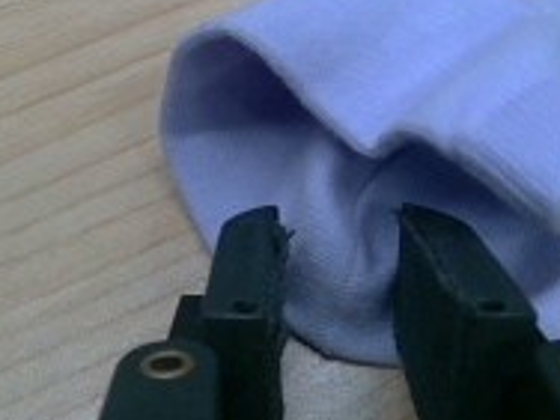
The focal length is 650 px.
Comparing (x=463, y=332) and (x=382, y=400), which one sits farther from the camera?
(x=382, y=400)

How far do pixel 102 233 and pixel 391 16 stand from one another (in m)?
0.065

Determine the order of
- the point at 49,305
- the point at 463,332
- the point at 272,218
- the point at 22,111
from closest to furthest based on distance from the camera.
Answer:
the point at 463,332
the point at 272,218
the point at 49,305
the point at 22,111

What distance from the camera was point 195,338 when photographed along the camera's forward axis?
0.078 metres

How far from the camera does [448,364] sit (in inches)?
2.91

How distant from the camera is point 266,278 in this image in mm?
78

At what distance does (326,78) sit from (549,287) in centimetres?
4.5

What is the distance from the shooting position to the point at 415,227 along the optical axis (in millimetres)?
87

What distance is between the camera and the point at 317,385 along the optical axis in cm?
10.6

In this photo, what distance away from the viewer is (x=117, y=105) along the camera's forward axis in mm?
135

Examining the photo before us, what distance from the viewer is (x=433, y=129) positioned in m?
0.081

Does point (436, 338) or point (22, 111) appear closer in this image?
point (436, 338)

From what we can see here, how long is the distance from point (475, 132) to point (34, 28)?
0.105m

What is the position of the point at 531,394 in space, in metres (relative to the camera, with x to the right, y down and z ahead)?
(0.027, 0.020, 0.068)

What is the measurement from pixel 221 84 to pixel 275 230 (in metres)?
0.025

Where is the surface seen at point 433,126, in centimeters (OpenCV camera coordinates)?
(1.9, -1.0, 8.1)

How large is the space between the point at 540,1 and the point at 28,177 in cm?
10.0

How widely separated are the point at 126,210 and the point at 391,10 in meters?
0.061

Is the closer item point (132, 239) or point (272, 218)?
point (272, 218)

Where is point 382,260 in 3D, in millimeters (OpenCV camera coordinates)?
(15, 7, 92)

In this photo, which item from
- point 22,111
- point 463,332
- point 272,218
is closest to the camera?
point 463,332

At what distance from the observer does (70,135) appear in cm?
13.1

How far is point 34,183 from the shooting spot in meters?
0.125
